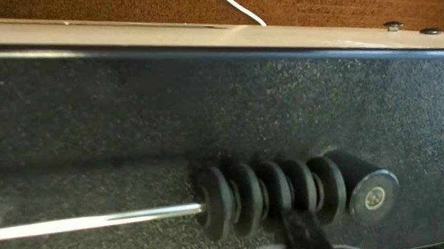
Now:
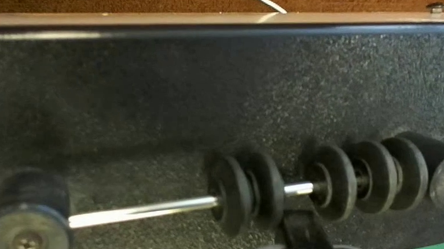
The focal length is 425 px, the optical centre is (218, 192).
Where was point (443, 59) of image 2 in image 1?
[369, 83]
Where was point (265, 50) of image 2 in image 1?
[193, 72]
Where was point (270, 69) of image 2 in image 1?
[198, 90]
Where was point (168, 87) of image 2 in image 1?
[95, 105]
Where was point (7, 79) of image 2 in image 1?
out of view
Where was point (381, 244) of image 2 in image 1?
out of view
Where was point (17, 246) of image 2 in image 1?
out of view
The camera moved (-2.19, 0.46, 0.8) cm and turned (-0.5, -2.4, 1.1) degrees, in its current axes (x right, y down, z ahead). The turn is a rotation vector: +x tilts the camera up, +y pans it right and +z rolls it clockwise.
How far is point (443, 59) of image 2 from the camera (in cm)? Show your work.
Match in image 1: (369, 83)
Lens distortion: small
Corrected for the turn = (369, 83) rotated by (0.5, 2.4, -1.1) degrees = (388, 74)
Disparity in x = 388 - 443 = -55 px
Pixels from centre = 388 - 218 = 170 px
Depth = (focal length × move right - pixels from centre × move ahead) / disparity = (425 × (-2.19) - 170 × 0.8) / (-55) = (-930.75 - 136) / (-55) = -1066.75 / (-55) = 19.4 cm
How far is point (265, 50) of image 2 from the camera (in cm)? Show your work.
Match in image 1: (193, 72)
Lens distortion: small
Corrected for the turn = (193, 72) rotated by (0.5, 2.4, -1.1) degrees = (208, 69)
Disparity in x = 208 - 265 = -57 px
Pixels from centre = 208 - 218 = -10 px
Depth = (focal length × move right - pixels from centre × move ahead) / disparity = (425 × (-2.19) - (-10) × 0.8) / (-57) = (-930.75 - (-8)) / (-57) = -922.75 / (-57) = 16.2 cm
